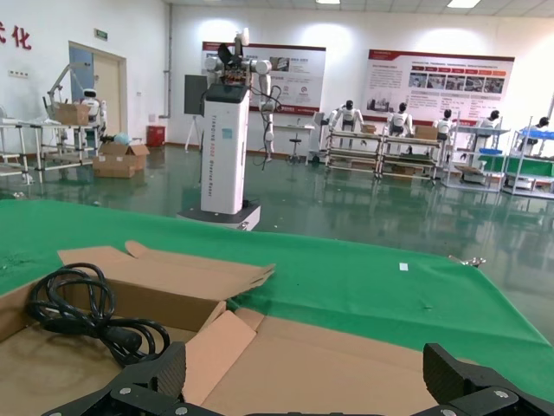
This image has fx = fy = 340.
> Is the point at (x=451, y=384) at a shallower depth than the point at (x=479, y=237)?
Yes
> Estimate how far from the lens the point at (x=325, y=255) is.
About 0.73 meters
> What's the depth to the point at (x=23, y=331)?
About 0.42 meters
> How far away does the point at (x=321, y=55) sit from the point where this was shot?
About 6.23 meters
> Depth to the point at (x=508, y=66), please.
About 5.76 meters
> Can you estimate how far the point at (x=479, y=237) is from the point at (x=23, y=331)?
About 3.76 meters
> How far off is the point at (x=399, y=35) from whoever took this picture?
About 6.00 meters
